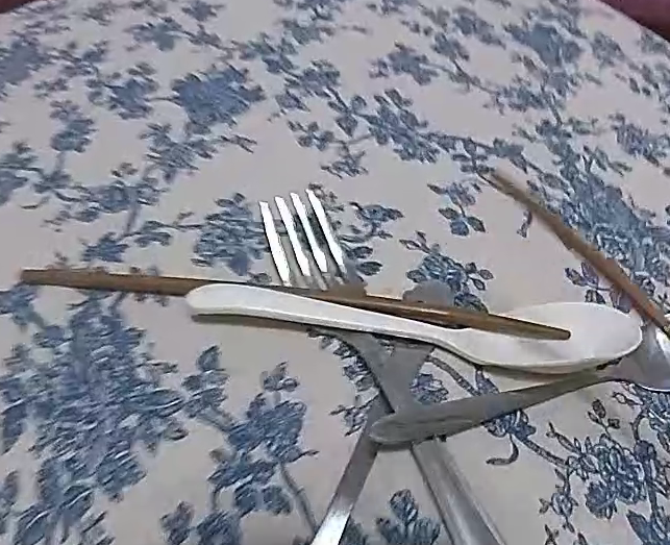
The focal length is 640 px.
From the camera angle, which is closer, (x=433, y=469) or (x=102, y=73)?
(x=433, y=469)

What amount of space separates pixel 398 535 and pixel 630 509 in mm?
77

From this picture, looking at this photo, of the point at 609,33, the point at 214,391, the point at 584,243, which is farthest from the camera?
the point at 609,33

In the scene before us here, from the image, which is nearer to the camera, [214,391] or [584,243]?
[214,391]

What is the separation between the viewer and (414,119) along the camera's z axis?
0.326 metres

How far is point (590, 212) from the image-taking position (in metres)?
0.281

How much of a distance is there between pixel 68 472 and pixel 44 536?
0.023 meters

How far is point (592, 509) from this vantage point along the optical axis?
178 mm

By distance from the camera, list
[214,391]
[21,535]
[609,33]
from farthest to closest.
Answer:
[609,33] → [214,391] → [21,535]

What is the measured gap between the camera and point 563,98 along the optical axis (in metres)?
0.359

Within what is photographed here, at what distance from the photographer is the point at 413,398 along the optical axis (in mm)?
204

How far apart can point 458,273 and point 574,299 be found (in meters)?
0.047

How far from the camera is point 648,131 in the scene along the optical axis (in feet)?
1.116

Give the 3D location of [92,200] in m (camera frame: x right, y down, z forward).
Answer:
(-0.108, -0.037, 0.278)

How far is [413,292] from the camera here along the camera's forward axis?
9.36 inches

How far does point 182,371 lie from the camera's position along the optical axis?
209 mm

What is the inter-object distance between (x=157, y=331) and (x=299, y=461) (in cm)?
7.3

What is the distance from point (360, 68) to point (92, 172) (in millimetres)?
165

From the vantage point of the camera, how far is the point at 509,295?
239 mm

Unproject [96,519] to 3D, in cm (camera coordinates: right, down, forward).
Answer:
(-7.1, 7.1, 17.0)

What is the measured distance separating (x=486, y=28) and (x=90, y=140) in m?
0.273

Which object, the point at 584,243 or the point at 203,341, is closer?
the point at 203,341

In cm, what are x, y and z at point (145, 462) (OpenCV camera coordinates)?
(-5.9, 5.7, 18.5)
